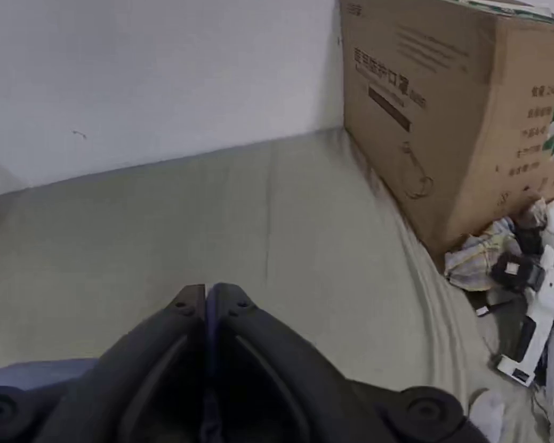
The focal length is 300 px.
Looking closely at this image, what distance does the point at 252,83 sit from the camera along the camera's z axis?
865 mm

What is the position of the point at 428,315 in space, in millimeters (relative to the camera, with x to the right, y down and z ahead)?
(295, 188, 538)

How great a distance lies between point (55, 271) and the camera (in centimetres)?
63.8

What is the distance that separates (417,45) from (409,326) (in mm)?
530

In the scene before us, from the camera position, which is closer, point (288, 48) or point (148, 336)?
point (148, 336)

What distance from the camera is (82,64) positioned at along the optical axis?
68.4 cm

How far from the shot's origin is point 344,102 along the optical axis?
970mm

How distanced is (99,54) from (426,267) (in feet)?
3.350

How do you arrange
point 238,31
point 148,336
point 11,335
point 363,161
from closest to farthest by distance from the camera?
point 148,336
point 11,335
point 238,31
point 363,161

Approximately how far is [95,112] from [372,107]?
85.5cm

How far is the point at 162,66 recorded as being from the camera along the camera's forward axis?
0.762 metres

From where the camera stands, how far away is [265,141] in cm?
100.6

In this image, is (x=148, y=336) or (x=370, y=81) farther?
(x=370, y=81)

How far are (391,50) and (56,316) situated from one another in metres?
0.980

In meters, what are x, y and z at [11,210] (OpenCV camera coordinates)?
(-0.969, 0.005, 0.829)

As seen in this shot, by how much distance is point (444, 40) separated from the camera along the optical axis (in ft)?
1.376

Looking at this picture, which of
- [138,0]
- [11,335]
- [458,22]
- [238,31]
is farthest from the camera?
[238,31]

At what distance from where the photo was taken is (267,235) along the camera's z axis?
70.8 cm

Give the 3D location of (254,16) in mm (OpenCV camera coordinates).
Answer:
(-43, -575, 722)

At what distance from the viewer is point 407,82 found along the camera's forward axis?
0.580 meters

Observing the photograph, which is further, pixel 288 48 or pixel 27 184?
pixel 27 184

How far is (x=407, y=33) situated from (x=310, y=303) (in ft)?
1.881

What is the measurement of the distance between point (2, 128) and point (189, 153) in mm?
721
